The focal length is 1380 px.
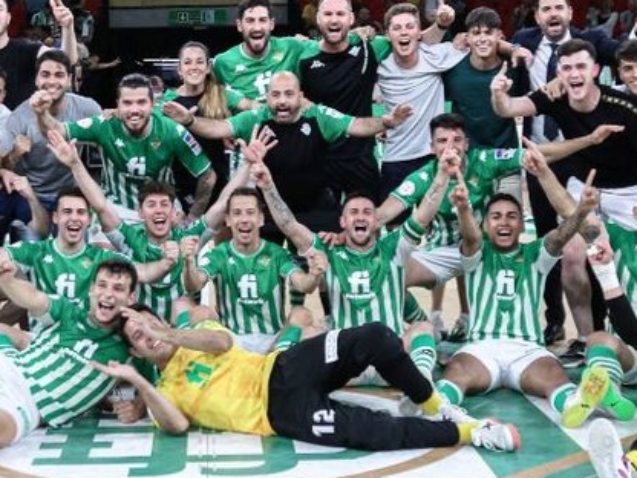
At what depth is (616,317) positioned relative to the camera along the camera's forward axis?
6.70 meters

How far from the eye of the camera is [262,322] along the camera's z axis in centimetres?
778

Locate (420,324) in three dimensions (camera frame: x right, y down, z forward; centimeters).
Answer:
(56, 47, 777)

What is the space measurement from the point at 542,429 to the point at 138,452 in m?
2.03

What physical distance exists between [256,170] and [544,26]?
2.25 meters

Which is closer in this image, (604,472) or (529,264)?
(604,472)

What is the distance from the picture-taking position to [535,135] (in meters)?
10.2

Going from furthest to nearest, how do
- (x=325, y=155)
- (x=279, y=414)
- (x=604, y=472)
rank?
(x=325, y=155) → (x=279, y=414) → (x=604, y=472)

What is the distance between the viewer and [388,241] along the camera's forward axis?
25.4 feet

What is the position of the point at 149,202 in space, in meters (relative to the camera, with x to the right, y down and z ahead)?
(-0.94, -0.20, 7.61)

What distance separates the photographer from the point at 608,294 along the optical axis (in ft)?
21.8

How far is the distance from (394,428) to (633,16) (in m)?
15.0

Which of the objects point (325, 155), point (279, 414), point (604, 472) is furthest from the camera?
point (325, 155)

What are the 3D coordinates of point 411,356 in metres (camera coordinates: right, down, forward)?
(0.47, 0.61, 7.27)

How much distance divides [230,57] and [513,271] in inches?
97.8

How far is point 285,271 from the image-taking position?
7671 mm

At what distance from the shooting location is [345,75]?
349 inches

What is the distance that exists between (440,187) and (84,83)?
14.6 m

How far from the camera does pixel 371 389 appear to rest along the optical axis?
7.88m

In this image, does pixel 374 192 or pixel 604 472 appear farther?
pixel 374 192

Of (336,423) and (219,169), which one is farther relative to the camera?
(219,169)

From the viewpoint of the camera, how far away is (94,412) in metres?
7.29

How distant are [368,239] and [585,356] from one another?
4.60 feet
